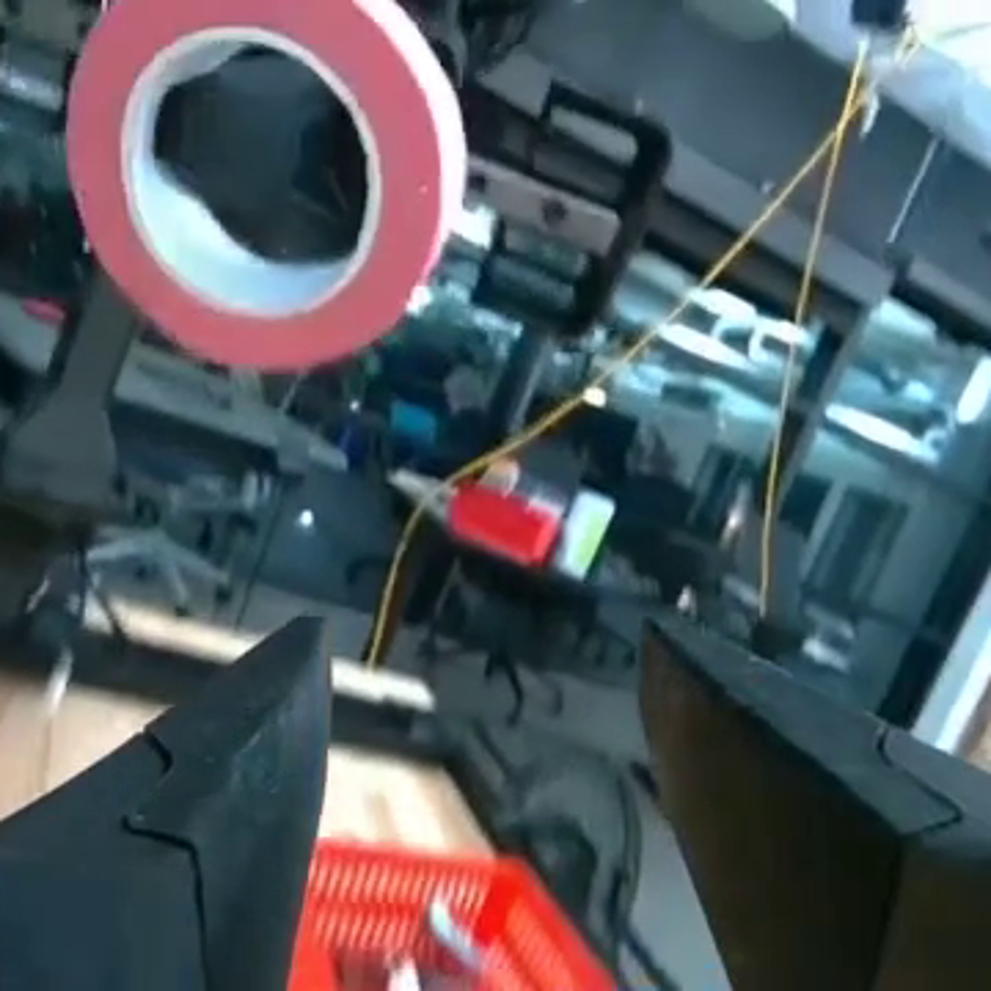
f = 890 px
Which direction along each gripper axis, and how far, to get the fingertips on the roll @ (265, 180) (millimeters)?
37 to the left, 53 up and 70 forward
